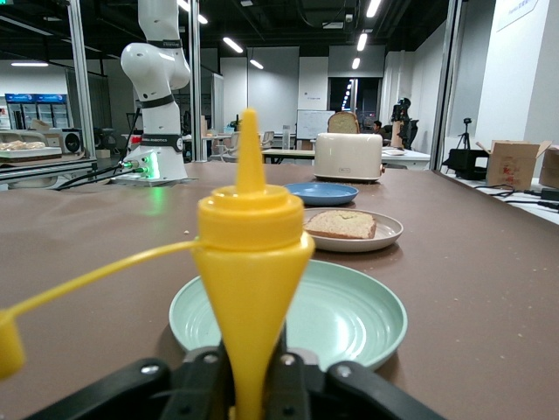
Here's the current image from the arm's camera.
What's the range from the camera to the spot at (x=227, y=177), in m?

It's 1.20 m away.

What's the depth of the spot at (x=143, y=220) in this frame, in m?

Close to 0.62 m.

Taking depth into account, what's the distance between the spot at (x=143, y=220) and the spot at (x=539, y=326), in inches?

That's roughly 23 in.

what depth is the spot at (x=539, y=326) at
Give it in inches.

Looks like 12 in.

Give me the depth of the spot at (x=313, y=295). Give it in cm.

Depth: 35 cm.

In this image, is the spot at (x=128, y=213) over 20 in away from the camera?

Yes

